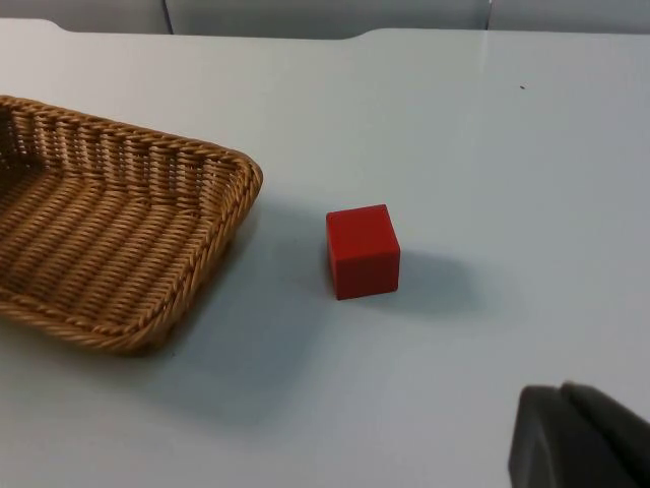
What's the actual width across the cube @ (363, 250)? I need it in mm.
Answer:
about 54 millimetres
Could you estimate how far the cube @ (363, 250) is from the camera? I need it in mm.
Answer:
about 460 millimetres
